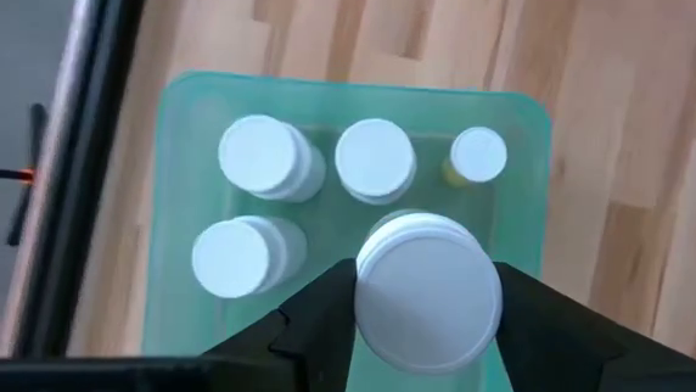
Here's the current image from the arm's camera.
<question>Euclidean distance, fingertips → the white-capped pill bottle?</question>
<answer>1.6 centimeters</answer>
